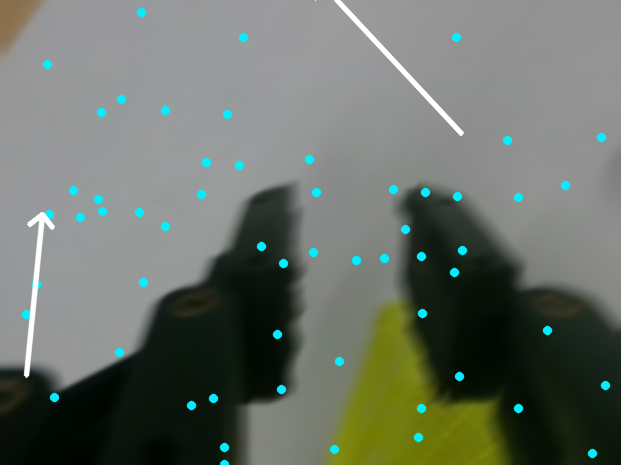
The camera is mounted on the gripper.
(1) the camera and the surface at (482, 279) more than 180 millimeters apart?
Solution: no
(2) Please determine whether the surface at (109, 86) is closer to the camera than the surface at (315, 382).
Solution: no
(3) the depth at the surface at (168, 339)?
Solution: 68 millimeters
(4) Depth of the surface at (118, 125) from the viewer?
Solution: 204 millimeters
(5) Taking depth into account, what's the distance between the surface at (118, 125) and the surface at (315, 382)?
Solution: 133 millimeters
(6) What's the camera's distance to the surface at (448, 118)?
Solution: 156 millimeters
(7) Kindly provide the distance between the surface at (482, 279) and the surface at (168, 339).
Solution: 48 millimeters
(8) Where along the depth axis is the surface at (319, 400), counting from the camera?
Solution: 142 millimeters
